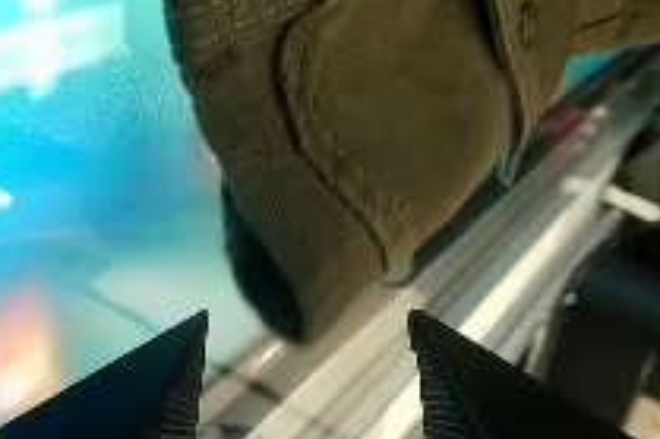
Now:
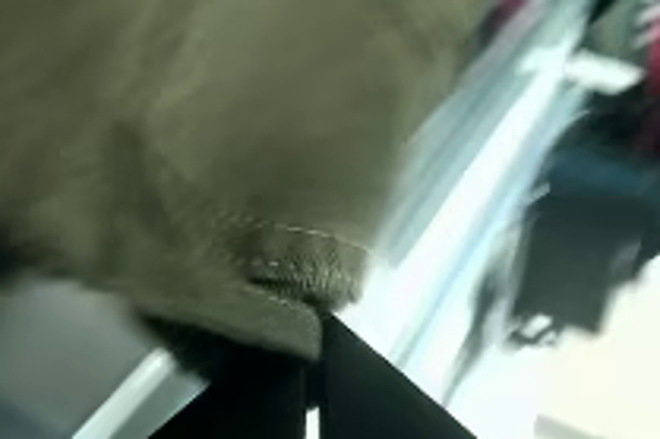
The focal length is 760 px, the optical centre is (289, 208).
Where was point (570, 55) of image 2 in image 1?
[607, 184]
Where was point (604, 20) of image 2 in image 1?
[639, 159]
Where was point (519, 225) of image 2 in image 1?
[548, 326]
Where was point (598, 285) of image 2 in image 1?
[615, 394]
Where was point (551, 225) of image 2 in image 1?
[577, 332]
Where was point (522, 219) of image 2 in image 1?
[551, 321]
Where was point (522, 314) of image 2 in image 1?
hidden
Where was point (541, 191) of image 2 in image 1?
[571, 299]
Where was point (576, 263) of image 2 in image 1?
[597, 371]
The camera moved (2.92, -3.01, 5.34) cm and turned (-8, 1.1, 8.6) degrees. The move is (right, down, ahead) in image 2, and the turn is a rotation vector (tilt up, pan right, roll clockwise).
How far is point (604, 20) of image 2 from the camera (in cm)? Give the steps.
In image 1: (639, 159)
Lens distortion: small
With the camera's turn undone = (639, 159) rotated by (8, -1.1, -8.6) degrees = (610, 0)
Disparity in y = 0 - 20 = -20 px
Pixels from centre = 0 - 208 = -208 px
Depth = (focal length * move down - pixels from centre * move ahead) / disparity = (760 * (-3.01) - (-208) * 5.34) / (-20) = (-2287.6 - (-1110.72)) / (-20) = -1176.88 / (-20) = 58.8 cm
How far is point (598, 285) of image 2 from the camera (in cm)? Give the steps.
In image 1: (615, 394)
Lens distortion: small
With the camera's turn undone = (615, 394) rotated by (8, -1.1, -8.6) degrees = (607, 236)
Disparity in y = 236 - 285 = -49 px
Pixels from centre = 236 - 208 = 28 px
Depth = (focal length * move down - pixels from centre * move ahead) / disparity = (760 * (-3.01) - 28 * 5.34) / (-49) = (-2287.6 - 149.52) / (-49) = -2437.12 / (-49) = 49.7 cm
